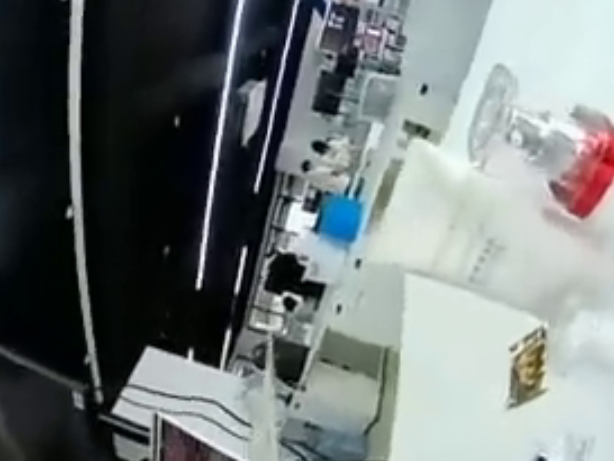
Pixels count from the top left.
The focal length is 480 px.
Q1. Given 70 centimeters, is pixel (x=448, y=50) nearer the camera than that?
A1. No.

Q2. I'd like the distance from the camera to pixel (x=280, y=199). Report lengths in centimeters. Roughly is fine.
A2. 531

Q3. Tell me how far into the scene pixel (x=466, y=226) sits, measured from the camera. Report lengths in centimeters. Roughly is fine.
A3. 18

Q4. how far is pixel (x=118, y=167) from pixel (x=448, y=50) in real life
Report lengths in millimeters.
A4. 2818

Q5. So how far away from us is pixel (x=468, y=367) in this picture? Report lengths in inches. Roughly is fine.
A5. 20

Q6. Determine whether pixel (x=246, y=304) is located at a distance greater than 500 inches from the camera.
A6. No.

